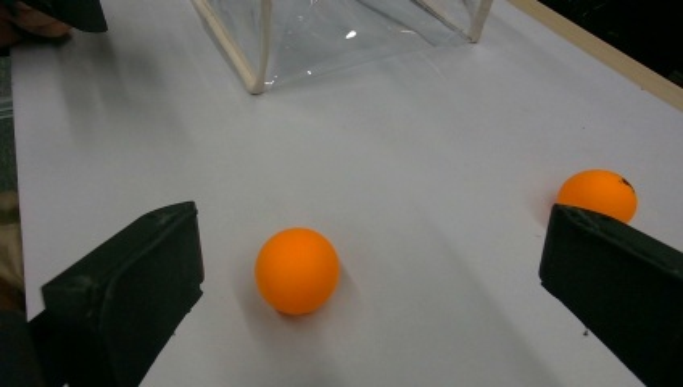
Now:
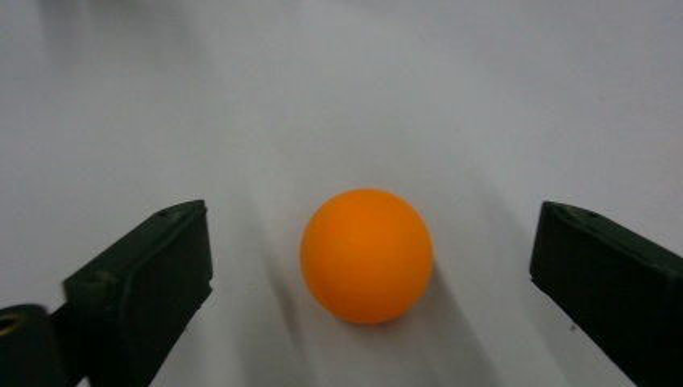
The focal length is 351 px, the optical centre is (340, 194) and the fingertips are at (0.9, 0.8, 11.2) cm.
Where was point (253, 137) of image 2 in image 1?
[222, 197]
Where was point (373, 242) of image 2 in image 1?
[299, 259]
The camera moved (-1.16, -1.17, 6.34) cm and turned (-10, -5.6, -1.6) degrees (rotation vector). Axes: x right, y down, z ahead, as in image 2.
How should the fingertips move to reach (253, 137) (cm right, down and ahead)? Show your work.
In image 1: (222, 197)
Lens distortion: small
Corrected for the turn = (222, 197) rotated by (10, 5.6, 1.6) degrees = (259, 133)
Parallax in x = 259 - 253 = 6 px, too small to triangulate
Depth ≈ 14.6 cm
Right of the camera = (x - centre x) · depth / focal length = (253 - 340) · 14.6 / 351 = -3.6 cm
Down from the camera = (y - centre y) · depth / focal length = (137 - 194) · 14.6 / 351 = -2.4 cm
Offset = (right, down, depth) - fingertips = (-3.6, -2.4, 14.6) - (0.9, 0.8, 11.2) = (-4.5, -3.2, 3.4) cm
Between the fingers? no
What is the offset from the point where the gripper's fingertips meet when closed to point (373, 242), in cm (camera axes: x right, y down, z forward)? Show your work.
In image 1: (299, 259)
Lens distortion: small
Corrected for the turn = (299, 259) rotated by (10, 5.6, 1.6) degrees = (333, 196)
Parallax in y = 196 - 242 = -46 px
Pixels from centre = 196 - 194 = 2 px
Depth = (focal length · move down - pixels from centre · move ahead) / parallax = (351 · (-1.17) - 2 · 6.34) / (-46) = (-410.67 - 12.68) / (-46) = -423.35 / (-46) = 9.2 cm
Right of the camera = (x - centre x) · depth / focal length = (373 - 340) · 9.2 / 351 = 0.9 cm
Down from the camera = (y - centre y) · depth / focal length = (242 - 194) · 9.2 / 351 = 1.3 cm
Offset = (right, down, depth) - fingertips = (0.9, 1.3, 9.2) - (0.9, 0.8, 11.2) = (0.0, 0.5, -2.0) cm
Between the fingers? yes
